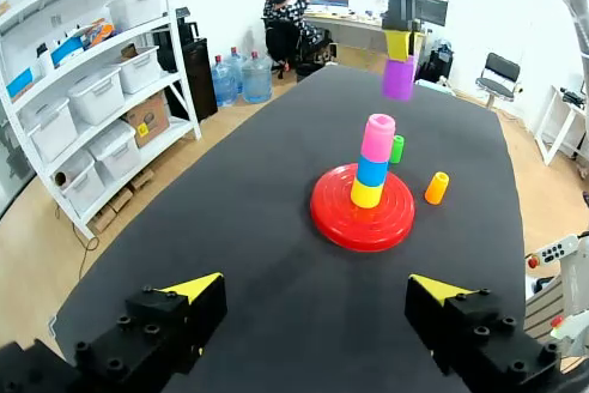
The orange cylinder at x=437, y=187 and the green cylinder at x=400, y=145 are 0.118m apart.
Depth comparison of the green cylinder at x=400, y=145 and the purple cylinder at x=400, y=72: the farther is the green cylinder.
The pink cylinder at x=381, y=126 is roughly 0.036m across.
A ruler laid along the pink cylinder at x=381, y=126 would read about 0.064m.
Along the camera's viewing axis, the pink cylinder at x=381, y=126 is 0.295m out.
